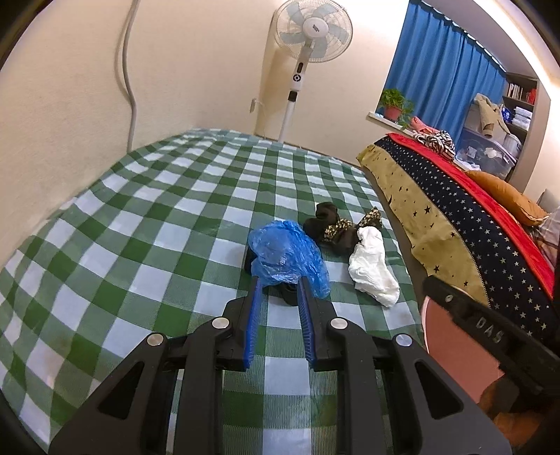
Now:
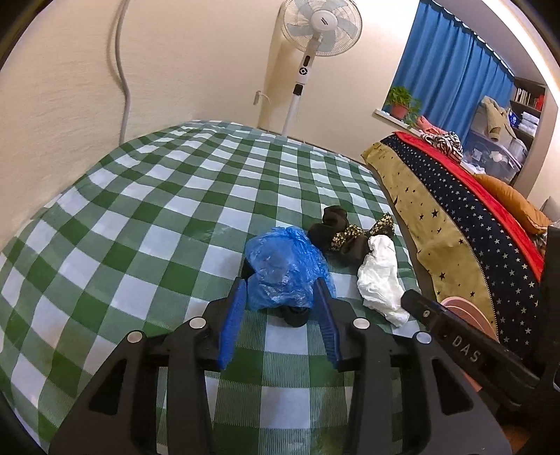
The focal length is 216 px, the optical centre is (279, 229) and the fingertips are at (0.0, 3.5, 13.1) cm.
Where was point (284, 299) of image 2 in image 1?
[282, 277]
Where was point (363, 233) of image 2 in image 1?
[353, 226]
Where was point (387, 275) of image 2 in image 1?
[376, 261]
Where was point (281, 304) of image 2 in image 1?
[280, 281]
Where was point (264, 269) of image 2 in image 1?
[264, 252]
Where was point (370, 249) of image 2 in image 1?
[359, 239]
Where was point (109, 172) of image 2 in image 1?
[120, 177]
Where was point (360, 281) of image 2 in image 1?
[351, 267]
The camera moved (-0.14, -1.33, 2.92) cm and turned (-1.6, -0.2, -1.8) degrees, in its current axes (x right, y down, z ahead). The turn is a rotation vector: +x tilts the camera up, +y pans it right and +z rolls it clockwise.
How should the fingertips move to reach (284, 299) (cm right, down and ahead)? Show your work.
In image 1: (282, 277)
Lens distortion: small
With the camera's turn undone = (282, 277) rotated by (1.6, 0.2, 1.8) degrees = (281, 271)
Parallax in y = 271 - 299 = -28 px
Pixels from centre = 271 - 229 = 42 px
Depth = (focal length * move down - pixels from centre * move ahead) / parallax = (216 * (-1.33) - 42 * 2.92) / (-28) = (-287.28 - 122.64) / (-28) = -409.92 / (-28) = 14.6 cm
Right of the camera ≈ 0.3 cm
Down from the camera ≈ 4.9 cm
Offset = (right, down, depth) - fingertips = (0.3, 4.9, 14.6) - (0.0, 3.5, 13.1) = (0.3, 1.4, 1.5) cm
Between the fingers? maybe
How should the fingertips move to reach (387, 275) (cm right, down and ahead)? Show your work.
In image 1: (376, 261)
Lens distortion: too large to triangulate
Depth by eye ≈ 19.6 cm
Right of the camera ≈ 11.0 cm
Down from the camera ≈ 4.7 cm
Offset = (right, down, depth) - fingertips = (11.0, 4.7, 19.6) - (0.0, 3.5, 13.1) = (11.0, 1.2, 6.5) cm
Between the fingers? no
